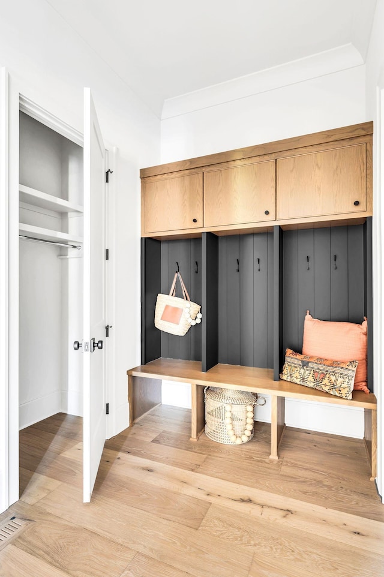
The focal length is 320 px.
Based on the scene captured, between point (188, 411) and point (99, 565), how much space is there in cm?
168

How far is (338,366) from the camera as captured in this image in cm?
218

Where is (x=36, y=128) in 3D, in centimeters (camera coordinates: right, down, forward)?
(-133, -137, 277)

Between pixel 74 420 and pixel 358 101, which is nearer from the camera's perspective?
pixel 358 101

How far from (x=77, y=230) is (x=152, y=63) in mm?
1523

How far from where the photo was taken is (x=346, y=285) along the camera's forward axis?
8.18 feet

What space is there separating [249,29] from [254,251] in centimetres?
159

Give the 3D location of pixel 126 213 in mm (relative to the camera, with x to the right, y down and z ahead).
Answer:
(-545, -630, 2705)

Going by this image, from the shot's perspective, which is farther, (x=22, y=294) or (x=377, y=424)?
(x=22, y=294)

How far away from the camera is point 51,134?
2896 millimetres

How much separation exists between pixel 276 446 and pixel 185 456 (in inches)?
25.0

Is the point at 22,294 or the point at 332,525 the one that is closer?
the point at 332,525

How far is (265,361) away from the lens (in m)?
2.76

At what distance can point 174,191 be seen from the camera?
272cm

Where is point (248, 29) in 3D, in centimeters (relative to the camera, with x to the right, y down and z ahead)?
(39, -180, 225)

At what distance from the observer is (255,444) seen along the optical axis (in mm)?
2422

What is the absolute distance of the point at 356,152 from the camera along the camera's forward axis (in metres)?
2.12

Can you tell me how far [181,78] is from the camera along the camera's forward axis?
277 centimetres

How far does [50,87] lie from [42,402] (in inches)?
97.7

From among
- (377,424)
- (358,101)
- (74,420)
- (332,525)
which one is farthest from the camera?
(74,420)

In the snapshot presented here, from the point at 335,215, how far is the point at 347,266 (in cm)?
50

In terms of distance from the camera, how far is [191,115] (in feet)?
9.96

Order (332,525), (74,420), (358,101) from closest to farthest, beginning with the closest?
(332,525) → (358,101) → (74,420)
